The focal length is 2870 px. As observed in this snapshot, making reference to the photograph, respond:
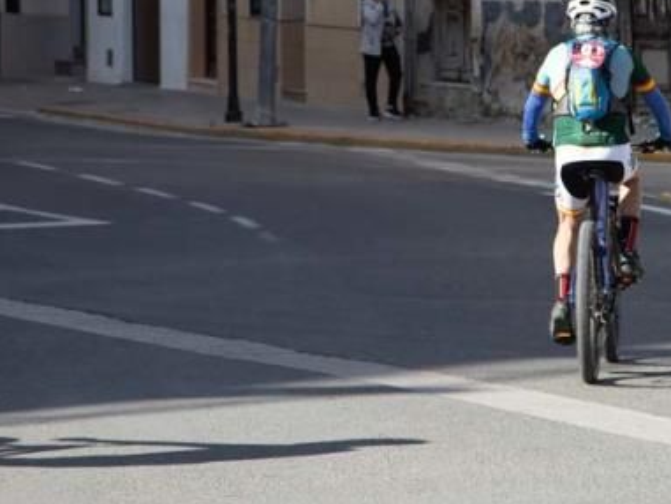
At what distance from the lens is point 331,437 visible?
11.1m

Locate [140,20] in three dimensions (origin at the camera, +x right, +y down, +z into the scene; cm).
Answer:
(-320, -379, 4719)

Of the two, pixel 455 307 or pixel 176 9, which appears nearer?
pixel 455 307

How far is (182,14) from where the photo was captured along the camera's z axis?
45.2 metres

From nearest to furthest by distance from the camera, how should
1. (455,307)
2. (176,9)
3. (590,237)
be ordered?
(590,237)
(455,307)
(176,9)

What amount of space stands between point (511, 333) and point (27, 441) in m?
3.73

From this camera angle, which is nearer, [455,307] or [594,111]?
[594,111]

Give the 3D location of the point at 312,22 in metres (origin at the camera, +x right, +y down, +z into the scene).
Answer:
(-0.32, -3.21, 40.19)

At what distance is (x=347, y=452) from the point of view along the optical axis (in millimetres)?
10714

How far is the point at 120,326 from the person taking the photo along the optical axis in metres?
15.0

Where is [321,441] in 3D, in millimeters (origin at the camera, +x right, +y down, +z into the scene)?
(-52, 720, 11002)

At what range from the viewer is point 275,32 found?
3448 cm

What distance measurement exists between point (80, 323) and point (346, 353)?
6.56ft

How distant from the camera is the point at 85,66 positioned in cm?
4946

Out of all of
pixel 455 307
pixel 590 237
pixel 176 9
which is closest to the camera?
pixel 590 237

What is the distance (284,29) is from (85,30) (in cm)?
907

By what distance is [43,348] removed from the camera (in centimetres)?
1419

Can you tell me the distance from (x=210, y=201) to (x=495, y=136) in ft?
33.4

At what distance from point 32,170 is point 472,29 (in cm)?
1054

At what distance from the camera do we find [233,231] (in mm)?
20247

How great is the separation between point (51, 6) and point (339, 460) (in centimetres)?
4132

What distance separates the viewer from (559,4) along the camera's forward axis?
3436cm
